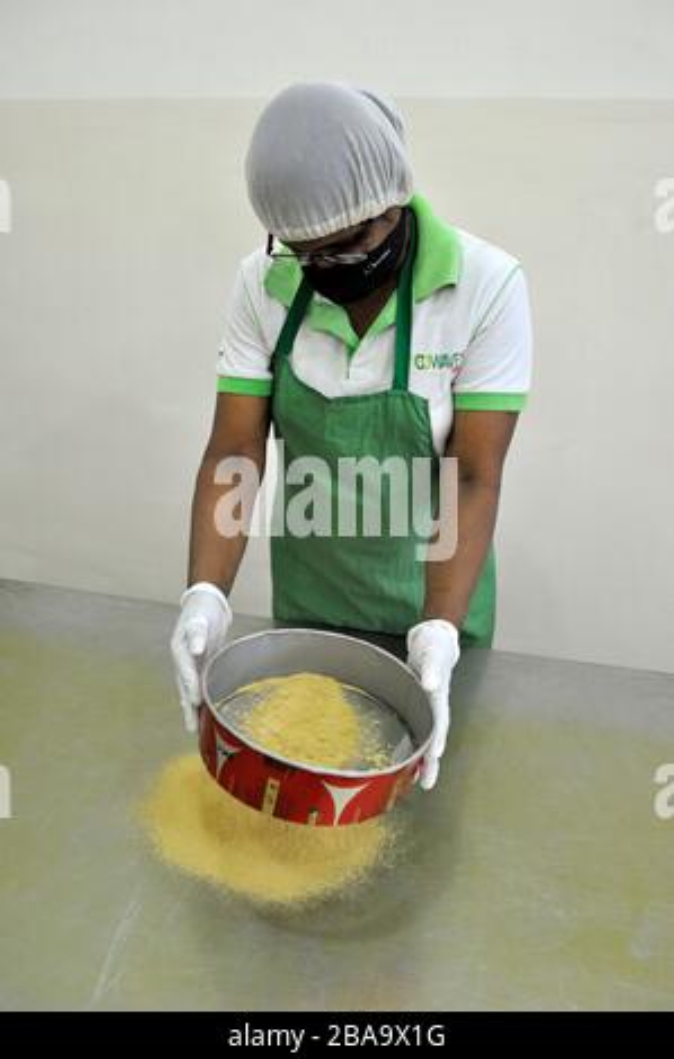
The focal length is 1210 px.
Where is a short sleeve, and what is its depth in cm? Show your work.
Location: (499, 352)
Edges: (485, 411), (519, 267)
Span in pixels = √((519 − 485)² + (411 − 267)²) = 148 px
Physical span ≈ 19.5 cm
Depth = focal length × physical span ÷ span in pixels = 1210 × 19.5 ÷ 148 = 159.4 cm
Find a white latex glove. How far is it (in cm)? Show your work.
Location: (433, 681)
Edges: (433, 618), (433, 785)
Span in pixels = 785 − 618 = 167 px
Physical span ≈ 20.7 cm
Depth = focal length × physical span ÷ span in pixels = 1210 × 20.7 ÷ 167 = 150.0 cm
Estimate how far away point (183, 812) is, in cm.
143.1
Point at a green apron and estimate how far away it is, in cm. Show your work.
Location: (361, 557)
Edges: (307, 282), (375, 629)
Span in pixels = √((375 − 307)² + (629 − 282)²) = 354 px
Physical span ≈ 51.2 cm
Depth = focal length × physical span ÷ span in pixels = 1210 × 51.2 ÷ 354 = 175.0 cm
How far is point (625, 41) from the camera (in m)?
2.16
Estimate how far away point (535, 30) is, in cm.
218.9
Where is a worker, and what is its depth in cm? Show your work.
Location: (361, 386)
Edges: (355, 89), (422, 785)
Span in pixels = √((422 − 355)² + (785 − 89)²) = 699 px
Physical span ≈ 93.4 cm
Depth = focal length × physical span ÷ span in pixels = 1210 × 93.4 ÷ 699 = 161.7 cm
